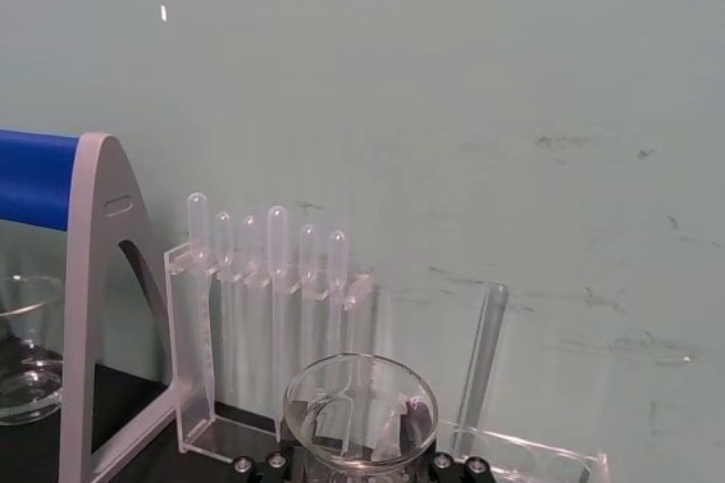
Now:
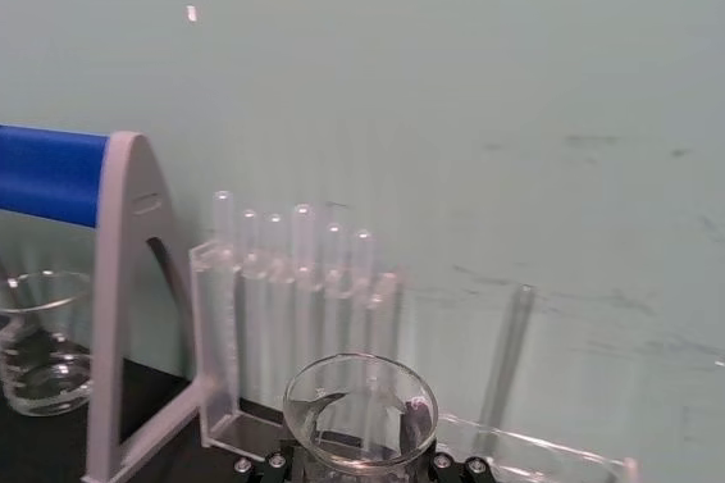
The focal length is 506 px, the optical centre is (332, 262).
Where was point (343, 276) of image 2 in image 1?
[319, 277]
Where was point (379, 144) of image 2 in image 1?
[354, 145]
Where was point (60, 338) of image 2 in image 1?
[31, 345]
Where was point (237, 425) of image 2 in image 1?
[214, 430]
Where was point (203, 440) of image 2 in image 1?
[179, 445]
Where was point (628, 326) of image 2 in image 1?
[599, 323]
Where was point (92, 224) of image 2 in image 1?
[63, 227]
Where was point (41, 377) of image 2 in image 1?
[11, 384]
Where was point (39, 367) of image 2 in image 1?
[8, 374]
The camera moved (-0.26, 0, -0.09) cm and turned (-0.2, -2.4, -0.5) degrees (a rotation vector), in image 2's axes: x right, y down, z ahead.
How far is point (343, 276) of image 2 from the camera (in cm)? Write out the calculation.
Match in image 1: (319, 277)
Lens distortion: small
With the camera's turn undone = (319, 277) rotated by (0.2, 2.4, 0.5) degrees = (340, 275)
Shift in x = 340 - 343 = -3 px, too small to triangulate
Estimated depth ≈ 35.9 cm
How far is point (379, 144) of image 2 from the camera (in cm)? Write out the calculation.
Match in image 1: (354, 145)
Lens distortion: small
With the camera's turn undone = (354, 145) rotated by (0.2, 2.4, 0.5) degrees = (376, 143)
Shift in x = 376 - 379 = -3 px, too small to triangulate
Estimated depth ≈ 36.9 cm
